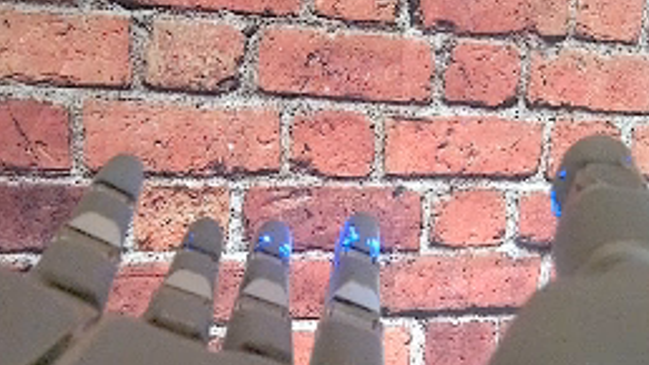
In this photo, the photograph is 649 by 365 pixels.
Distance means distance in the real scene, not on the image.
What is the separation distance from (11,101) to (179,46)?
149 mm

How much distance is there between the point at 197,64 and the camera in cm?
51.2

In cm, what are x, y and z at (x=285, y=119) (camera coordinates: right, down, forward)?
(-3.7, -5.4, 53.7)

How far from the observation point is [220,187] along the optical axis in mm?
525

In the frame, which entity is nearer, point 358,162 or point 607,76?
point 358,162

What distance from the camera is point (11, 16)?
0.47m

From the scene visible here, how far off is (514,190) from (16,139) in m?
0.49

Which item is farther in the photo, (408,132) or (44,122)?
(408,132)

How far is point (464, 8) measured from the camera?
0.58m

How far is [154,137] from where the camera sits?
507 millimetres

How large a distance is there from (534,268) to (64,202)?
48.7 cm

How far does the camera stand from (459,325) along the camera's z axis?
60.2cm

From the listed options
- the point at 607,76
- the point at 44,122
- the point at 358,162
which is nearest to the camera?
the point at 44,122

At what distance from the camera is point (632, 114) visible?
0.64 meters

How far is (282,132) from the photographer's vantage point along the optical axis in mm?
537

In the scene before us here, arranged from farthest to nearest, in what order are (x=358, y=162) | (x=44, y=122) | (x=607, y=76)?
1. (x=607, y=76)
2. (x=358, y=162)
3. (x=44, y=122)

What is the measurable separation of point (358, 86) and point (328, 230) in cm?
13.3

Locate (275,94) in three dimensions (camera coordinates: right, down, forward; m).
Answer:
(-0.047, -0.075, 0.532)

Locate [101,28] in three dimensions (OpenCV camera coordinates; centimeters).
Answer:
(-19.4, -12.2, 49.1)

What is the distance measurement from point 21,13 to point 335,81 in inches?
10.95

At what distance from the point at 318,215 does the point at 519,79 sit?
251 mm

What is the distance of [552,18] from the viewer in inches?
23.70

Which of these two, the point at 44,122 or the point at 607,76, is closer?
the point at 44,122
